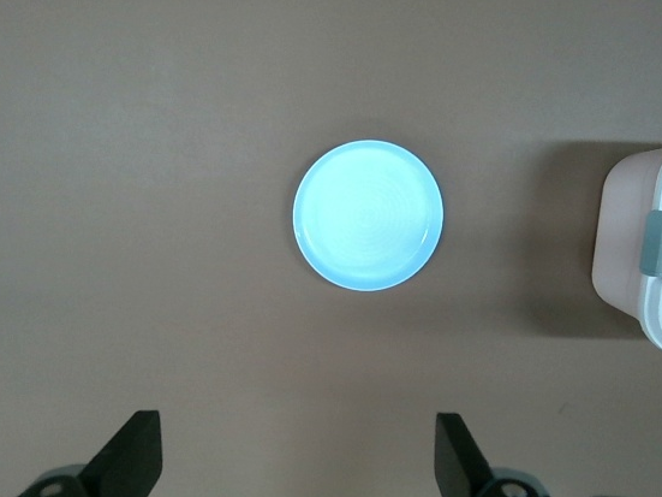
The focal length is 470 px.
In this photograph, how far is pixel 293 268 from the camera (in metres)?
0.601

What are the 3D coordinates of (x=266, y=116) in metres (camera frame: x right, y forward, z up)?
(-0.079, 0.574, 0.161)

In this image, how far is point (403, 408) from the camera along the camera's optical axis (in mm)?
634

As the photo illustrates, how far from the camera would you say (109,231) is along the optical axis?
586 millimetres

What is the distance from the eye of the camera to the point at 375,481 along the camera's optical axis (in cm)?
64.9

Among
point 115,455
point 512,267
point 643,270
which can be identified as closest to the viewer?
point 115,455

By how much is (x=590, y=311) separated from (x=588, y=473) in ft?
0.797

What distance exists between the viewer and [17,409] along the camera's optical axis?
61.5 cm

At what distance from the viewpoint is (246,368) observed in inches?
24.33

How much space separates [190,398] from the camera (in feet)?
2.038

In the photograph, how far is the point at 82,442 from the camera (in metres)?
0.625

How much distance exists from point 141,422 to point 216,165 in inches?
18.78

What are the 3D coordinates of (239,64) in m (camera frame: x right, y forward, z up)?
(-0.110, 0.564, 0.221)

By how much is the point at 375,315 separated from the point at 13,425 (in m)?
0.513

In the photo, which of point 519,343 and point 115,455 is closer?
point 115,455

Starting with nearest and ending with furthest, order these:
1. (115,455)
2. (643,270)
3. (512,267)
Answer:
1. (115,455)
2. (643,270)
3. (512,267)

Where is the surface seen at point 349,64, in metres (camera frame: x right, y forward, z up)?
(0.022, 0.569, 0.222)

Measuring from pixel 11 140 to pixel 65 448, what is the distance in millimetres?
412

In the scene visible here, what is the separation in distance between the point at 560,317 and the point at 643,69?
32.6 cm

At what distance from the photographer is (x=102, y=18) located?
55.1cm

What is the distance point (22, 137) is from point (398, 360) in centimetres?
55.2

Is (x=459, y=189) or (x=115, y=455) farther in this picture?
(x=459, y=189)

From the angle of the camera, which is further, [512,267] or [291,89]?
[512,267]
